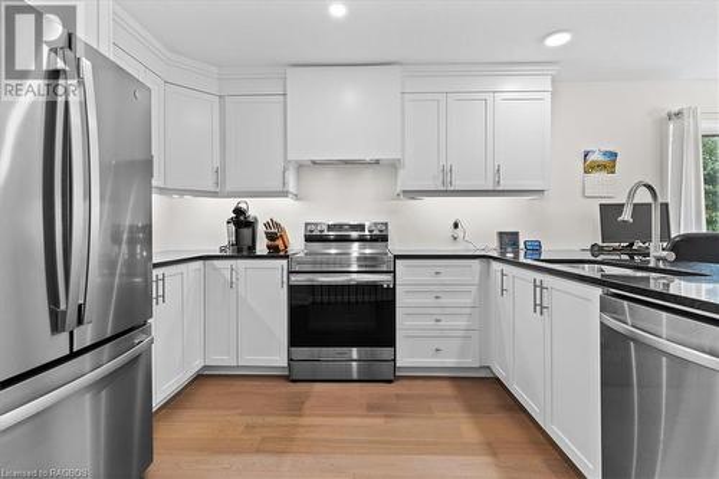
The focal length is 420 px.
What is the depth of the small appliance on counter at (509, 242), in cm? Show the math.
Edge pixels: (512, 231), (512, 257)
True span ≈ 22.8 cm
Apparent span = 257 − 231 = 26 px
Depth = focal length × true span / apparent span = 420 × 22.8 / 26 = 368.3 cm
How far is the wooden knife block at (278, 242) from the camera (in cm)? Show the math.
Edge pixels: (266, 242), (288, 242)
True span ≈ 18.3 cm
Apparent span = 288 − 266 = 22 px
Depth = focal length × true span / apparent span = 420 × 18.3 / 22 = 349.4 cm
